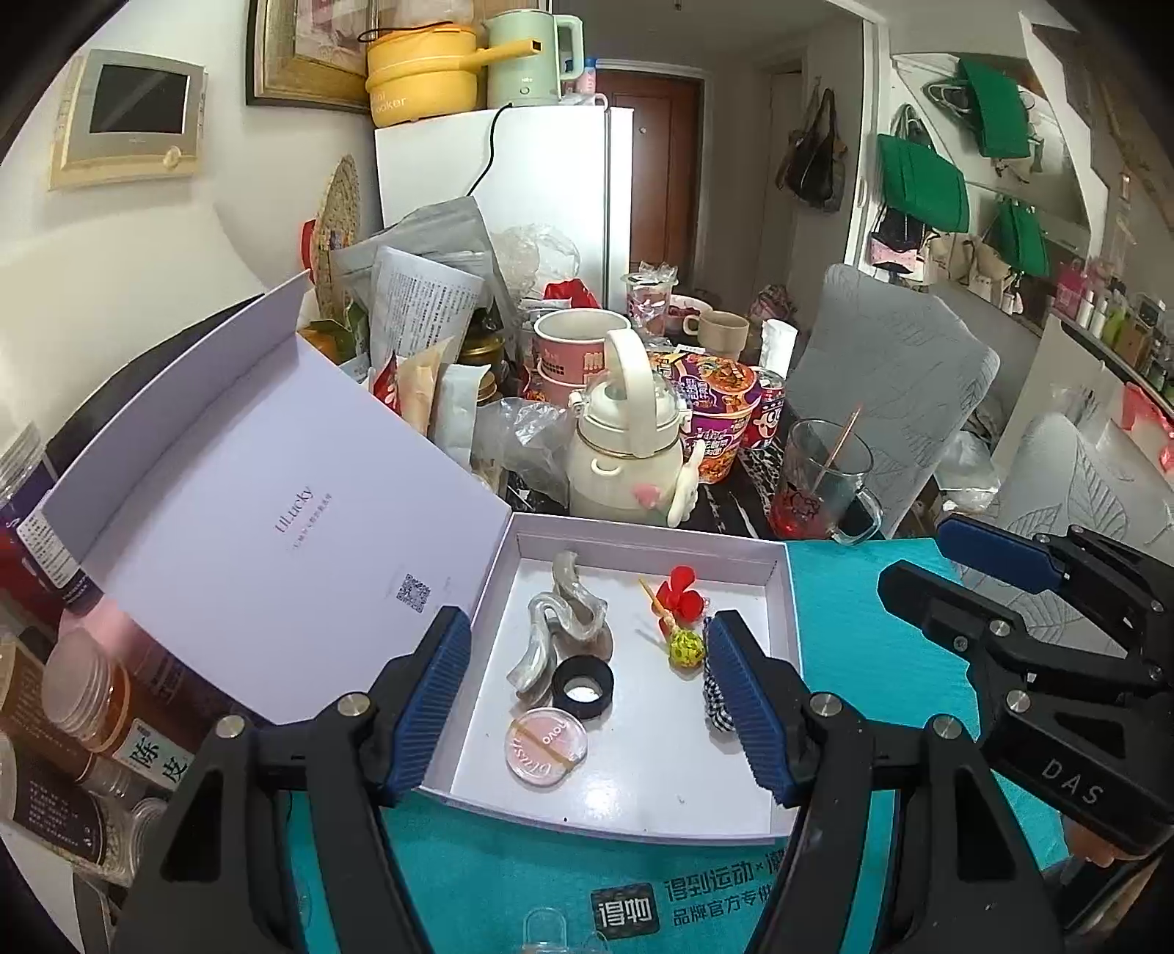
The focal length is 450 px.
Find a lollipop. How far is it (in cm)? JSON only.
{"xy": [682, 646], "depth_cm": 30.2}
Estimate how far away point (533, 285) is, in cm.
58.1
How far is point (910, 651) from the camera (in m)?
0.303
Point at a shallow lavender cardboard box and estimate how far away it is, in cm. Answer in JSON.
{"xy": [649, 547], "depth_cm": 35.5}
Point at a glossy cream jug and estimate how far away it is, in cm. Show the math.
Pixel: (624, 455)
Endpoints: (576, 423), (682, 429)
Size in pixels = √((682 − 576)² + (429 − 423)²) = 106 px
Physical size ≈ 8.2 cm
Distance from the camera = focal length × physical size ÷ size in pixels = 450 × 8.2 ÷ 106 = 34.8 cm
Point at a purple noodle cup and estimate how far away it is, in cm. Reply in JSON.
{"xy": [712, 410], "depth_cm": 41.5}
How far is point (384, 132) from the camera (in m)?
0.594
